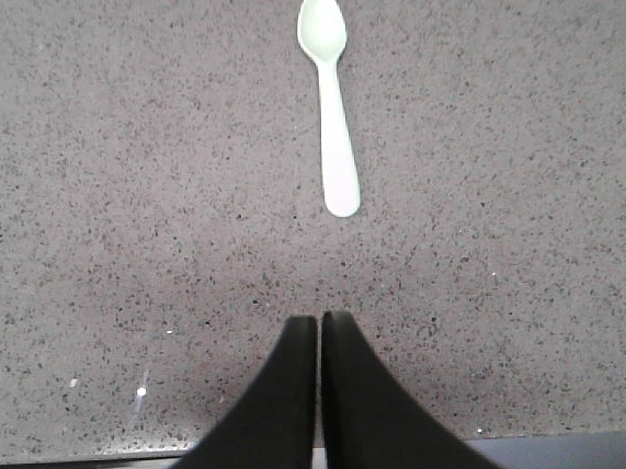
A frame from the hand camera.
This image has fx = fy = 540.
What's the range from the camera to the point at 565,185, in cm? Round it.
roughly 34 centimeters
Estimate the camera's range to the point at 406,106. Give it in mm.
roughly 350 millimeters
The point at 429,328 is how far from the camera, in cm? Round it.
roughly 31 centimeters
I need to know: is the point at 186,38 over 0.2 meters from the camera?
yes
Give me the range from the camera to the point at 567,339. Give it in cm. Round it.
roughly 31 centimeters
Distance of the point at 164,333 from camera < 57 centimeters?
yes
